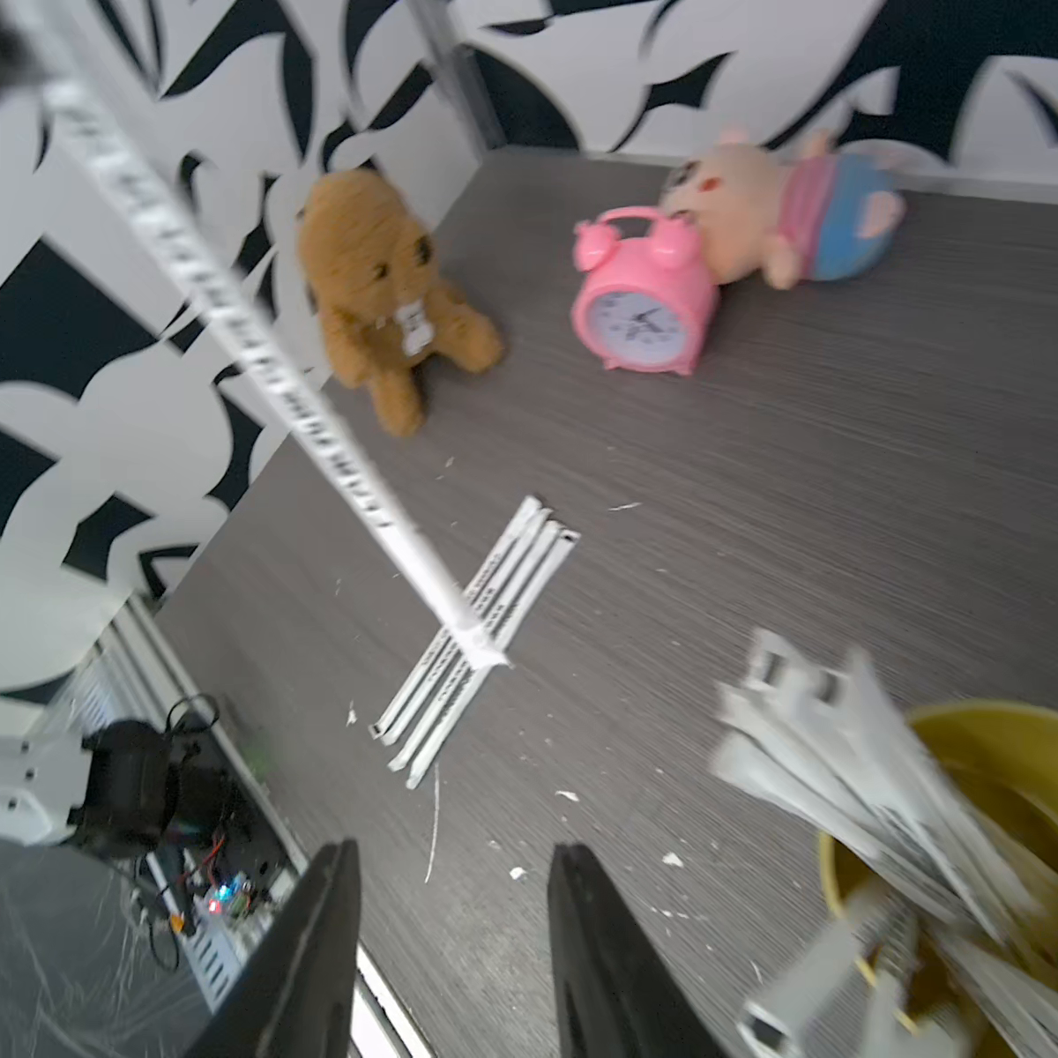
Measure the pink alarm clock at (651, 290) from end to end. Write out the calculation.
True size ~ 10.1 cm
Edge pixels: (582, 288), (717, 292)
Apparent size = sqrt((717 - 582)**2 + (292 - 288)**2) = 135 px
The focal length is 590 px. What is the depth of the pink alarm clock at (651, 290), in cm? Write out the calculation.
Distance from the camera = focal length * true size / apparent size = 590 * 10.1 / 135 = 44.1 cm
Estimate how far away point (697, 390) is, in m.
0.49
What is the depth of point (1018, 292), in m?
0.41
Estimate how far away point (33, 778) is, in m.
0.41
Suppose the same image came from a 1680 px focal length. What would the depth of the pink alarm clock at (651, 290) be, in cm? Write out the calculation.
Distance from the camera = focal length * true size / apparent size = 1680 * 10.1 / 135 = 125.7 cm
